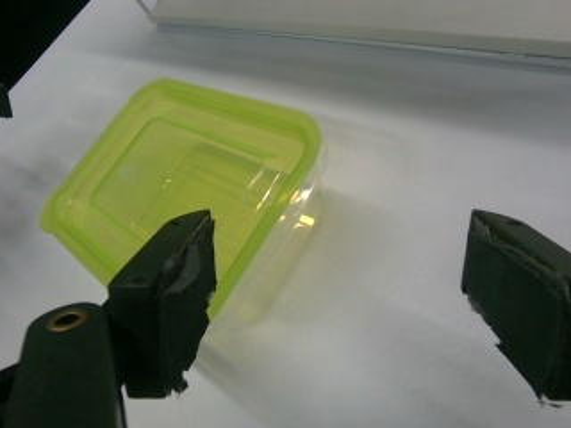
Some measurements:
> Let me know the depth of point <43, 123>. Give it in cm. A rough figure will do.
Roughly 40 centimeters.
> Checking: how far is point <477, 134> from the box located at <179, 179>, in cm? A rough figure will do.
About 15 centimeters apart.
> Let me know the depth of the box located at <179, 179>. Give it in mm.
Roughly 199 millimeters from the viewpoint.
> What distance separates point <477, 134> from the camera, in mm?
Approximately 186 millimeters.
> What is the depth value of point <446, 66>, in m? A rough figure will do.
Somewhere near 0.21 meters.
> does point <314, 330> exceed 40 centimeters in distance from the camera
No.
